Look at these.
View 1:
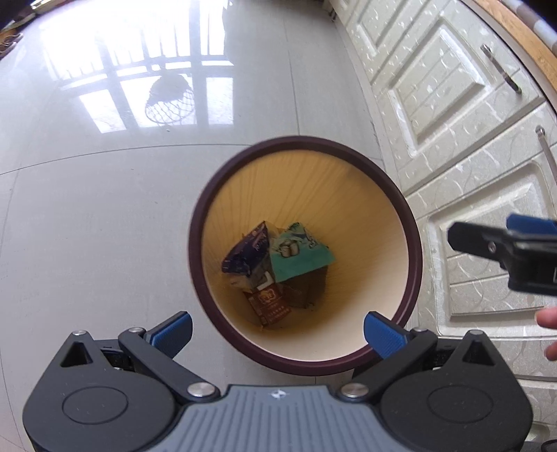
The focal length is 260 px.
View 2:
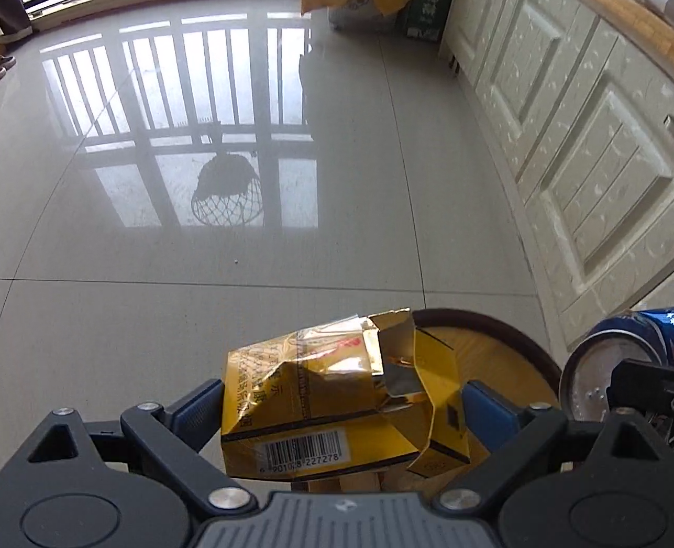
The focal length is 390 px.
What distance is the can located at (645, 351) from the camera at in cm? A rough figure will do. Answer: About 13 cm
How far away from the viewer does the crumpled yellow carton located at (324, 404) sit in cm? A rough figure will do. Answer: About 13 cm
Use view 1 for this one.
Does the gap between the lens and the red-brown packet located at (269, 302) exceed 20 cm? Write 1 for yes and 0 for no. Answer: 1
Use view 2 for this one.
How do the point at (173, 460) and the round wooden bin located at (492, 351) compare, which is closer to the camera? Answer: The point at (173, 460)
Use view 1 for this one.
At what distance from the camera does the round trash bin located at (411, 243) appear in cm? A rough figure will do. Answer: About 28 cm
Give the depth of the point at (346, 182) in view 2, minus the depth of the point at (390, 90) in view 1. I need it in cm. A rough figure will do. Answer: 27 cm
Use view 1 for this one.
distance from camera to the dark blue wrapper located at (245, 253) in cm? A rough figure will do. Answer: About 45 cm
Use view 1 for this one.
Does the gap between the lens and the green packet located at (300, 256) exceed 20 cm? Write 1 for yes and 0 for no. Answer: 1
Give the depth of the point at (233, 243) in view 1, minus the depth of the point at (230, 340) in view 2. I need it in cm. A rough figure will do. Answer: -12 cm
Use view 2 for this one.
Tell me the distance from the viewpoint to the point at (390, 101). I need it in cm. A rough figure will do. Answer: About 95 cm
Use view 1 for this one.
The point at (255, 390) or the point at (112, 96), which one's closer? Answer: The point at (255, 390)
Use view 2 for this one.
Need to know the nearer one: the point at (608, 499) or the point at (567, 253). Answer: The point at (608, 499)
